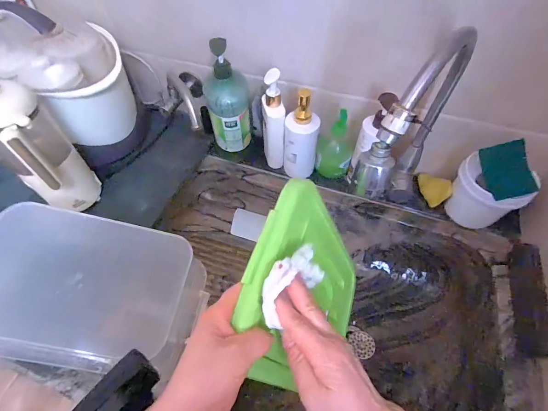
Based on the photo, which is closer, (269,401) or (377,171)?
(377,171)

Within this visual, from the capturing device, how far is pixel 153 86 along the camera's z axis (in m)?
0.732

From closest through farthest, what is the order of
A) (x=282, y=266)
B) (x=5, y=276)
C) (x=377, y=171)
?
(x=282, y=266) < (x=377, y=171) < (x=5, y=276)

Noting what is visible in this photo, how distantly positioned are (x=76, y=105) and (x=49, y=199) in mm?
190

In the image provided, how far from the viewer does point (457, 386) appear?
580 millimetres

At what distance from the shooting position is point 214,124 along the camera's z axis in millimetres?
699

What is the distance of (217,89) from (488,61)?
2.328ft

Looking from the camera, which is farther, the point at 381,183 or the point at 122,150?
the point at 122,150

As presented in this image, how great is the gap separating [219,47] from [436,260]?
66.2 cm

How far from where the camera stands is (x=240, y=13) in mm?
923

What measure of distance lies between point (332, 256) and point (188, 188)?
0.450 meters

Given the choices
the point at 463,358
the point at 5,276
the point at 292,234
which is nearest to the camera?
the point at 292,234

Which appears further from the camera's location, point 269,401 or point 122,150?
point 122,150

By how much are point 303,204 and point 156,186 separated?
508 millimetres

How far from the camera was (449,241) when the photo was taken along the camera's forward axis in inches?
26.70

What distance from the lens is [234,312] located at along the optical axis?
0.900ft

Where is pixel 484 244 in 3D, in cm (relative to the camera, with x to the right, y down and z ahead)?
(44.4, 8.3, 62.9)

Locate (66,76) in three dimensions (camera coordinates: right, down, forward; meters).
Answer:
(-0.413, -0.258, 0.595)

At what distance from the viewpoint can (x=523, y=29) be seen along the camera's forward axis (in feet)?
2.290

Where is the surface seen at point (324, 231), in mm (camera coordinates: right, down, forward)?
(71, 36, 422)

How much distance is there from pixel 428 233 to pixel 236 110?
52.2cm

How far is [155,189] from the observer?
2.416ft

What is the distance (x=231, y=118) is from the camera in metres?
0.636
